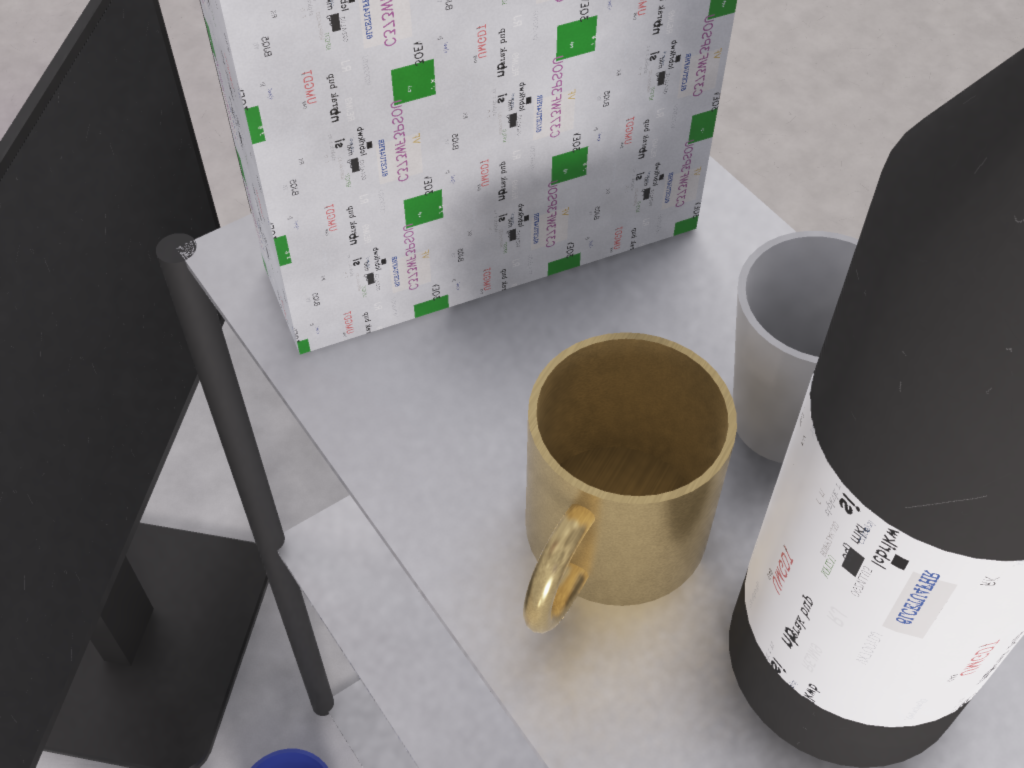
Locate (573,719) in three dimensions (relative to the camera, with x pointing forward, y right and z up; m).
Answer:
(0.445, 0.022, -0.122)

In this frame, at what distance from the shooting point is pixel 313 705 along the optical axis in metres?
1.02

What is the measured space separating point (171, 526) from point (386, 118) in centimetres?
77.9

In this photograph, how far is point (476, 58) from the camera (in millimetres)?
453

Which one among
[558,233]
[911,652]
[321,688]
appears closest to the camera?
[911,652]

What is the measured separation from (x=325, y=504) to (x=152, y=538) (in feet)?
0.53

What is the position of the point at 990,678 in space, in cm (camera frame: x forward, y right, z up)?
(45.4, 17.8, -11.0)

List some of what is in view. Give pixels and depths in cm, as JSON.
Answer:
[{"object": "mug", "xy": [622, 445], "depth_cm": 50.9}]

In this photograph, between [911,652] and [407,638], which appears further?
[407,638]

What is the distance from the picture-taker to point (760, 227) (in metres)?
0.59

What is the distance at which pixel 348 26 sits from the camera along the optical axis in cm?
42.0

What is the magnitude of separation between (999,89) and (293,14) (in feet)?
0.79

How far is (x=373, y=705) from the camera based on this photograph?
1040 mm

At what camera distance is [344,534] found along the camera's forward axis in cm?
81.4

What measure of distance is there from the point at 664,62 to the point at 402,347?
16.8cm

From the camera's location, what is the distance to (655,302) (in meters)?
0.56

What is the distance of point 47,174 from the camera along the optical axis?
2.525ft

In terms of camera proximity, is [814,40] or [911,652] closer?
[911,652]
